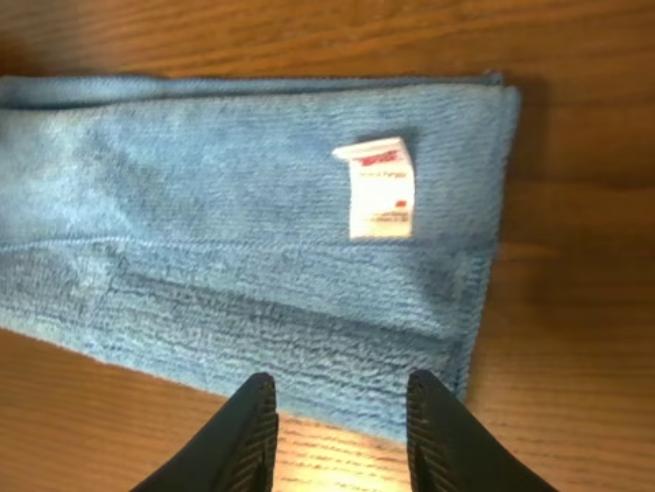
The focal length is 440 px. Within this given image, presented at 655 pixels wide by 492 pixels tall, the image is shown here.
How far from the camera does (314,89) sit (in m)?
0.171

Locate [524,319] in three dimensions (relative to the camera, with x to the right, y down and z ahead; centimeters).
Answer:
(6.3, 2.3, 13.9)

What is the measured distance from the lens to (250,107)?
0.519 feet

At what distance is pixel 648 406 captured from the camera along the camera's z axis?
124 millimetres

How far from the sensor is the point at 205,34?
0.652ft

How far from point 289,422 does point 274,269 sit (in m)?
0.058

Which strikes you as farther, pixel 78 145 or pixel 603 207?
pixel 78 145

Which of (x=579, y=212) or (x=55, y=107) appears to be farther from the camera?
(x=55, y=107)

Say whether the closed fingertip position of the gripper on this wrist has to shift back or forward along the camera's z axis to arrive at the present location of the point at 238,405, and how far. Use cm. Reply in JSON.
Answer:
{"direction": "back", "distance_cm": 1.7}

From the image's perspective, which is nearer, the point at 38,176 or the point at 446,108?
the point at 446,108

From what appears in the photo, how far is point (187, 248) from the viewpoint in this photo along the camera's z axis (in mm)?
179

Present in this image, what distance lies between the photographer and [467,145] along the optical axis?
0.131m

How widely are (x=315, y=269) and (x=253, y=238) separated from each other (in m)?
0.027

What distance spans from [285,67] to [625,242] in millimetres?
138

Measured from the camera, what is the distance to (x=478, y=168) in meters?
0.132

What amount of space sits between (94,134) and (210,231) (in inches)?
2.64

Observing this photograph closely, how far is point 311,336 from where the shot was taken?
152 mm

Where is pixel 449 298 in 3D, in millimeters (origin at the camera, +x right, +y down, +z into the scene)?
(39, 17, 140)

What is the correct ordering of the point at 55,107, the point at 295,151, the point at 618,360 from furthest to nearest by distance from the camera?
the point at 55,107 → the point at 295,151 → the point at 618,360

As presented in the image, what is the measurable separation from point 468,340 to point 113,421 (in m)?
0.161

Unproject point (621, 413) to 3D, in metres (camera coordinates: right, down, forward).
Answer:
(0.086, 0.049, 0.126)

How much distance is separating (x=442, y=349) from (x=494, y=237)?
0.127 ft

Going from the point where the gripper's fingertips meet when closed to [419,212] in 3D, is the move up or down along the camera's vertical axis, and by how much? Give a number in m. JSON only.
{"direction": "up", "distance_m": 0.045}

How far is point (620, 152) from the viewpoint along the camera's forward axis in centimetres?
13.2

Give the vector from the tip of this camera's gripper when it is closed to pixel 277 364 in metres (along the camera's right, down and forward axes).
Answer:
(-0.019, 0.006, 0.057)

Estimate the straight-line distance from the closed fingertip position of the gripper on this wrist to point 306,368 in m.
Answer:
0.054

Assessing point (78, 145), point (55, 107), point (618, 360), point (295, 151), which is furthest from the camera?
point (55, 107)
